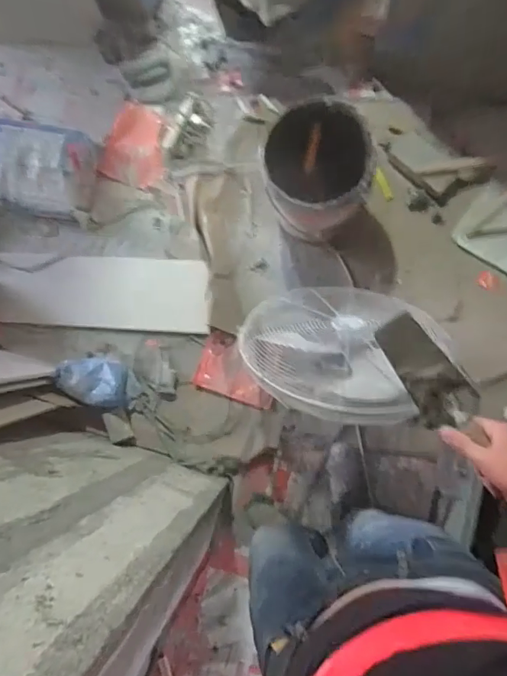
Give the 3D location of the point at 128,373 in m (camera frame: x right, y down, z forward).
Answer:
(-0.426, 0.122, 1.592)

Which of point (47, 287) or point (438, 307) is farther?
point (47, 287)

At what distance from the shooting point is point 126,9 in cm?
165.2

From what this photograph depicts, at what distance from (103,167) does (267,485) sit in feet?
4.132

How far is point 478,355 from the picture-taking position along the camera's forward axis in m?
1.528

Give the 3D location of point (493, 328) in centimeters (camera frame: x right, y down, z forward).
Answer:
(77.8, -2.9, 150.9)

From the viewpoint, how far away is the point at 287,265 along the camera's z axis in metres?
1.625

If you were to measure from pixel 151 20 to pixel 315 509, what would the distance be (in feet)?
5.959

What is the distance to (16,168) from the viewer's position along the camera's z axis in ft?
5.654

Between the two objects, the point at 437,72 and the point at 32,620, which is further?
the point at 437,72

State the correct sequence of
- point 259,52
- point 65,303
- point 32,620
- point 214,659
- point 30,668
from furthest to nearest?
point 65,303
point 259,52
point 214,659
point 32,620
point 30,668

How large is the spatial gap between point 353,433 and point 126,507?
0.762 meters

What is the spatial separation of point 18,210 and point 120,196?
1.236ft

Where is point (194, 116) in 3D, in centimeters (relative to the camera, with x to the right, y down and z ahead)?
(-20.6, -78.0, 167.0)

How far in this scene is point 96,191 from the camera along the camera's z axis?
1.709 m

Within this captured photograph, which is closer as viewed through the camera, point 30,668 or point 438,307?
point 30,668

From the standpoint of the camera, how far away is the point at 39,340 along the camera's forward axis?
181.0cm

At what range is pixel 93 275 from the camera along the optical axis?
5.897 ft

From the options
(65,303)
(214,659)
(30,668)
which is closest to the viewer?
(30,668)

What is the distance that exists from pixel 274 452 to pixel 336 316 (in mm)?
540

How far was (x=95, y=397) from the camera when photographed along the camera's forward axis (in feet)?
5.088

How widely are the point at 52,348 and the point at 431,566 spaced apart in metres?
1.615

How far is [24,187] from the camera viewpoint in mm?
1708
